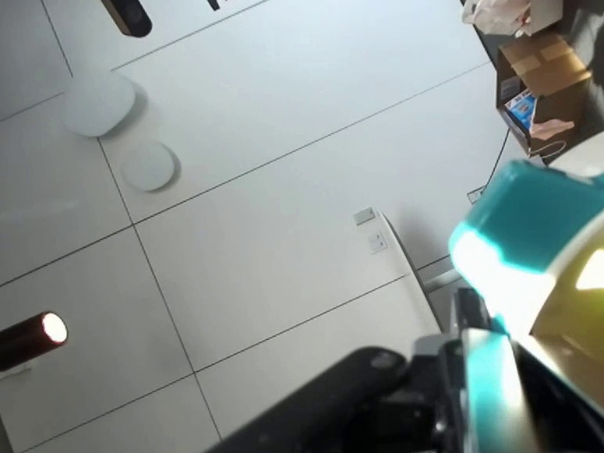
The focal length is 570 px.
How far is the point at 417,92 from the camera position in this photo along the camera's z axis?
341.7 centimetres

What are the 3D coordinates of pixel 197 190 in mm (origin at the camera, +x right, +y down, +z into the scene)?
(-608, -210, 3515)

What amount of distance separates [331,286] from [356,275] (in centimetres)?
15.6

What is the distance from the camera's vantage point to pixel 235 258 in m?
3.392

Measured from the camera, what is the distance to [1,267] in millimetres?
3682

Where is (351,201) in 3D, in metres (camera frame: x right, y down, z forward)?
(0.295, -0.146, 3.348)

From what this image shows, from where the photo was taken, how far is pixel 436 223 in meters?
3.270

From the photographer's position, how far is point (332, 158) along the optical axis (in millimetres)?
3412

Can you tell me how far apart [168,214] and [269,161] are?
2.205ft

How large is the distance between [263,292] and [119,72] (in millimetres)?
1669

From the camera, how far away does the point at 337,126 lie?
3.445m

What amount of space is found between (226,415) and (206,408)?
11.8cm

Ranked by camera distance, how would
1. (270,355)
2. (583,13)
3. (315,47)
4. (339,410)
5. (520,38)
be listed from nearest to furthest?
(339,410) → (583,13) → (520,38) → (270,355) → (315,47)

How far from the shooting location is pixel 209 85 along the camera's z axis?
3.632 meters

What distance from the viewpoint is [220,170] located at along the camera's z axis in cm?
351.2

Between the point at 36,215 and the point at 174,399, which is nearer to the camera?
the point at 174,399

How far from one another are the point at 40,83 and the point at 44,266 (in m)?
1.171

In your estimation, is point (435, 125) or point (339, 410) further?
point (435, 125)

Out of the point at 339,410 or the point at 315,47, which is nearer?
the point at 339,410

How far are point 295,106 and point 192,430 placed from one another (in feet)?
6.443

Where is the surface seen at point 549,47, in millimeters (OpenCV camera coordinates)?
(1091, -794, 2434)

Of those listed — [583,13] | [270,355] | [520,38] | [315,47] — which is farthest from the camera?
[315,47]

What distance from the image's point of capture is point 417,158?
131.70 inches
